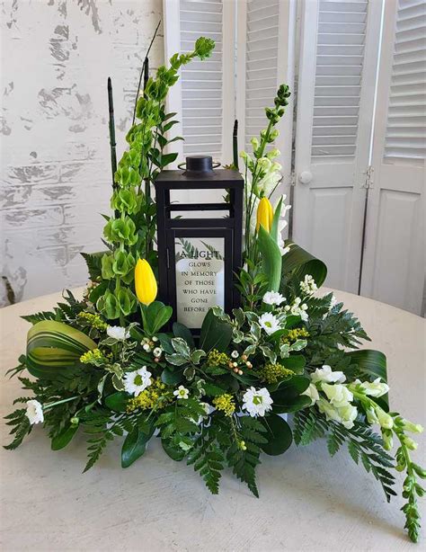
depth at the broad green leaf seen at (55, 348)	43in.
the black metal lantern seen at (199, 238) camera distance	42in.
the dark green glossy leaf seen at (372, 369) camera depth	43in.
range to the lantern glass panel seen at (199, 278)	43in.
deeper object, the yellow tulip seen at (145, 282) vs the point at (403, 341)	The point at (403, 341).
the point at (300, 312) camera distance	43in.
